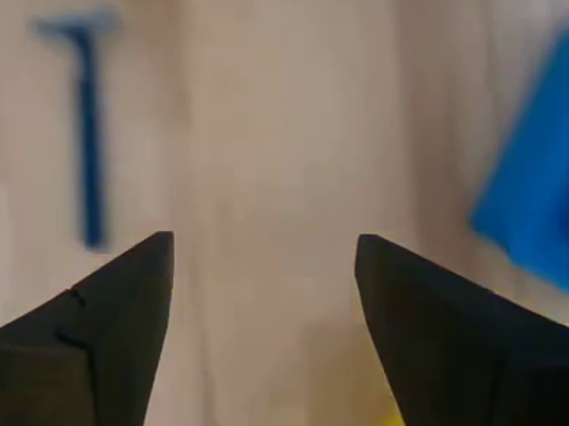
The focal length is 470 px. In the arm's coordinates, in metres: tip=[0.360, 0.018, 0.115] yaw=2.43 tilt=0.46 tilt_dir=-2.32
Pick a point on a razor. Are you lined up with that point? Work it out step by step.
Razor: at (83, 124)
Where the gripper would land: (246, 232)
Error right in the image ≈ -0.081 m
Error up in the image ≈ 0.053 m
Image right, in the arm's axes = (cos(yaw), sin(yaw)) = (cos(2.43), sin(2.43)) = (-0.757, 0.653)
Image up, in the arm's axes = (-sin(yaw), cos(yaw)) = (-0.653, -0.757)
Move = error right × image right + error up × image up = -0.081 × (-0.757, 0.653) + 0.053 × (-0.653, -0.757) = (0.027, -0.093) m
Target = tip + move = (0.360, 0.018) + (0.027, -0.093) = (0.387, -0.075) m
Distance to move = √(0.027² + (-0.093)²) = 0.097 m
Lined up (within 0.02 m)? 0.097 ≥ 0.02, so no
